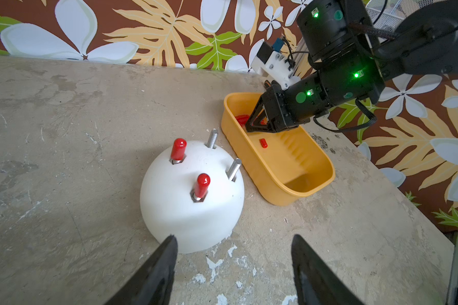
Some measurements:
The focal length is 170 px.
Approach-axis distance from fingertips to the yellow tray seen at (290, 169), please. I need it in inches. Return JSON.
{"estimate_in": 10.4}
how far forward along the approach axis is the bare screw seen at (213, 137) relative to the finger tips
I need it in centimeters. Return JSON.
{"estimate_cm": 10.5}
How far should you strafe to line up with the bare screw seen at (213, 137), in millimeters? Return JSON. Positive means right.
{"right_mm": -24}
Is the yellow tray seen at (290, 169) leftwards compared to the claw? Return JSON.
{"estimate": false}
